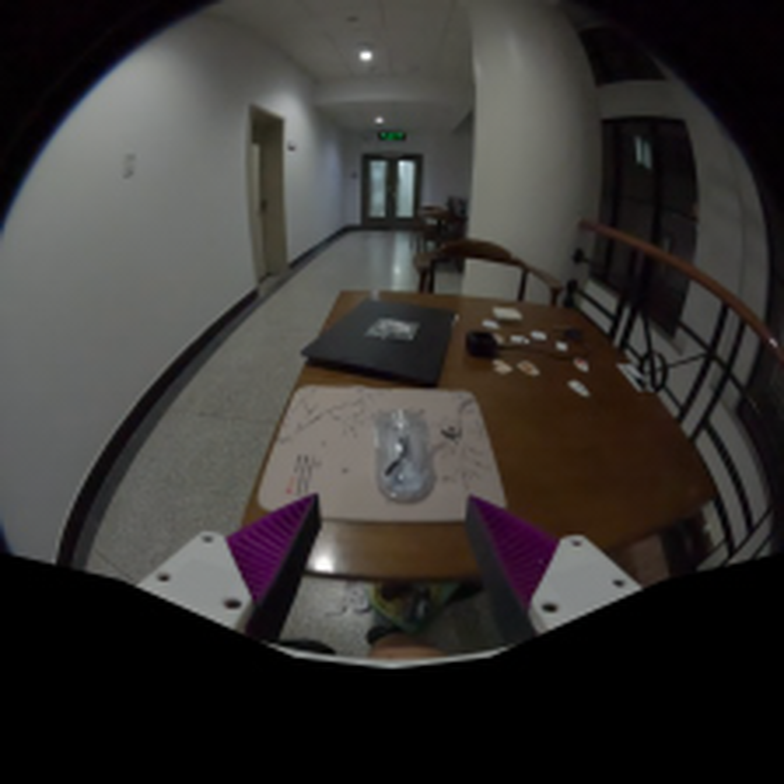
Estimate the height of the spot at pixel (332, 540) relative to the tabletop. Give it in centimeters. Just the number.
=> 0.0
